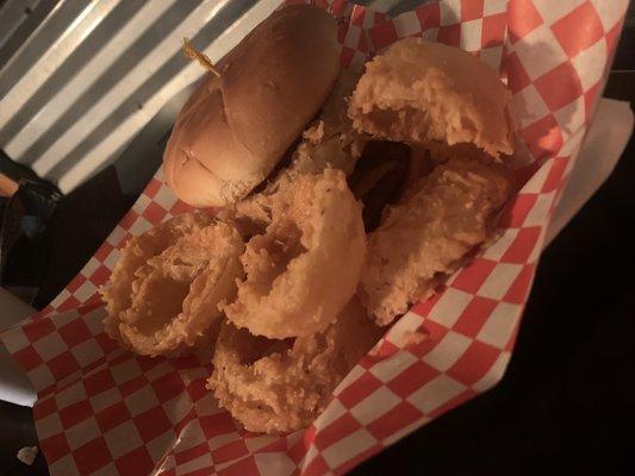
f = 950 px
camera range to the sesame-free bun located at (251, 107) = 48cm
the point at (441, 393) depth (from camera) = 39cm
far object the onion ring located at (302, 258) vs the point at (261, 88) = the point at (261, 88)
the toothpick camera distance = 50cm
